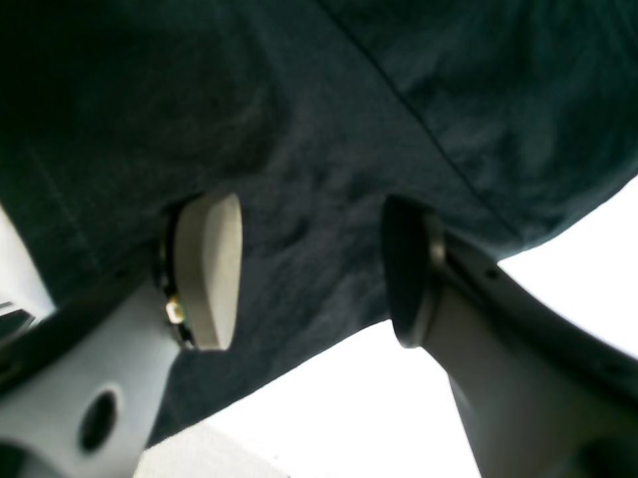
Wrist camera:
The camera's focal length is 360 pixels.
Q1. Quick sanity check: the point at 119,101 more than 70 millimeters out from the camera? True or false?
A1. true

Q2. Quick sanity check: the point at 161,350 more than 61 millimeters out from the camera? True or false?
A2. true

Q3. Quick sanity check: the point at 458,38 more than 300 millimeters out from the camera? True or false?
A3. false

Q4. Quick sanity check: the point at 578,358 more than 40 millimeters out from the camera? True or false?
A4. true

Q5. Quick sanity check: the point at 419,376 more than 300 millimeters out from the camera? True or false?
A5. false

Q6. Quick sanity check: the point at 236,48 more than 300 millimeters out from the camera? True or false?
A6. false

